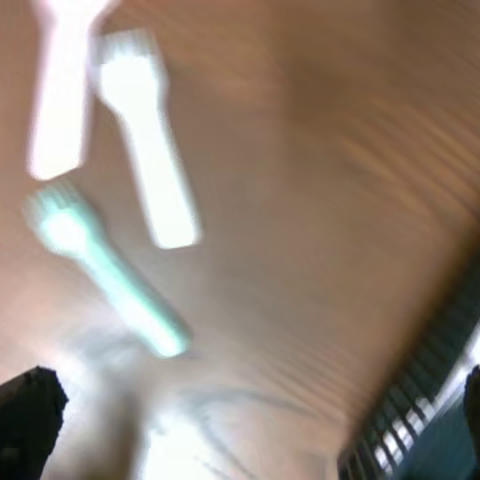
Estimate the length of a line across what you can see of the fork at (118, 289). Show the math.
Physical size ≈ 15.7 cm
Endpoints: (38, 191), (172, 355)
Apparent size = sqrt((172 - 38)^2 + (355 - 191)^2) = 212 px
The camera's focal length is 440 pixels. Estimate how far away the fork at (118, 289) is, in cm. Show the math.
Distance from the camera = focal length * physical size / apparent size = 440 * 15.7 / 212 = 32.6 cm
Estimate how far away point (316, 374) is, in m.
0.34
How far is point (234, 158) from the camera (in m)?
0.32
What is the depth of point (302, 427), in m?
0.34
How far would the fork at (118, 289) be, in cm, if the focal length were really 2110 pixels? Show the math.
Distance from the camera = focal length * physical size / apparent size = 2110 * 15.7 / 212 = 156.3 cm
